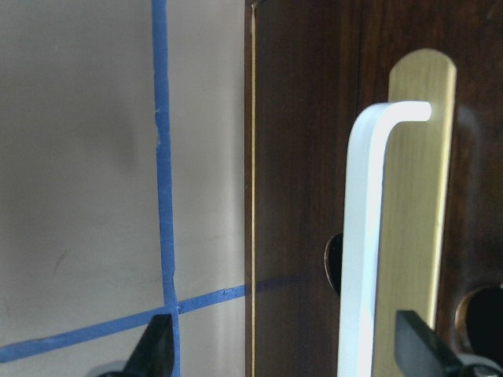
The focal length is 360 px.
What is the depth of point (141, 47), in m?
0.236
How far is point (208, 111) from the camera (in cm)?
26.6
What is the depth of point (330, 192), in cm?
20.5
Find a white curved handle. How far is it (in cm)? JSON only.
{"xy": [376, 122], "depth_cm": 13.3}
